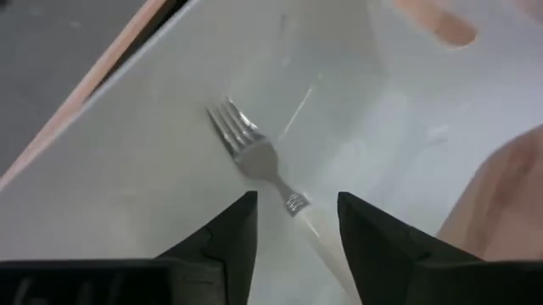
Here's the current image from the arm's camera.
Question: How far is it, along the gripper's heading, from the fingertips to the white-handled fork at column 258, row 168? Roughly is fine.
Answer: 2 in

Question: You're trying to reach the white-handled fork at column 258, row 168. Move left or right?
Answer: Left

